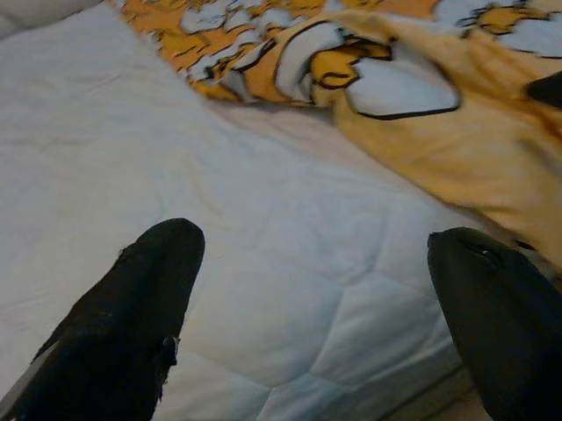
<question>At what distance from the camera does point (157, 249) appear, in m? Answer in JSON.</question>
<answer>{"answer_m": 0.078}</answer>
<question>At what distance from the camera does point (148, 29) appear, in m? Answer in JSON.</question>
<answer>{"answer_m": 0.777}</answer>
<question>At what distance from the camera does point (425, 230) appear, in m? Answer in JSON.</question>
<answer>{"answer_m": 0.355}</answer>
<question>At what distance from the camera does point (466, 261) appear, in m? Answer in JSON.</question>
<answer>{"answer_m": 0.083}</answer>
